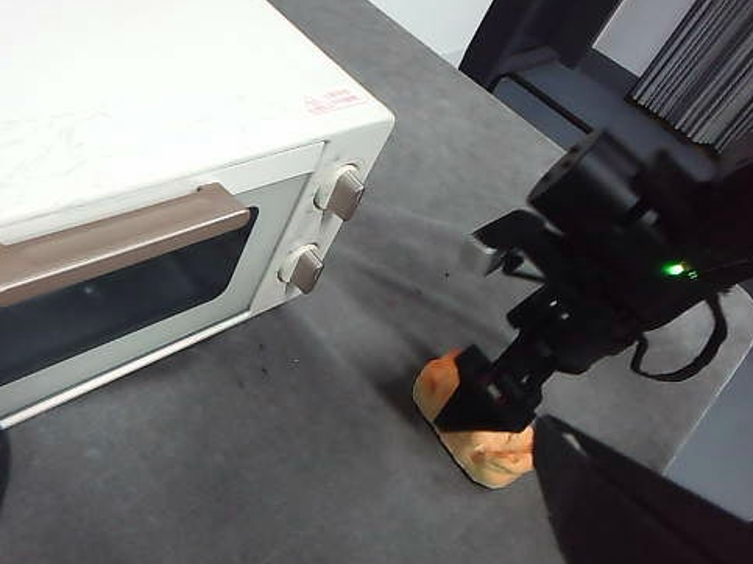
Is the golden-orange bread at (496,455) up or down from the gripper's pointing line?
down

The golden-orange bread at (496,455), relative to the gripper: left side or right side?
right

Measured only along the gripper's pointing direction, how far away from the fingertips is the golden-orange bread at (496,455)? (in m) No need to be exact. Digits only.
0.32

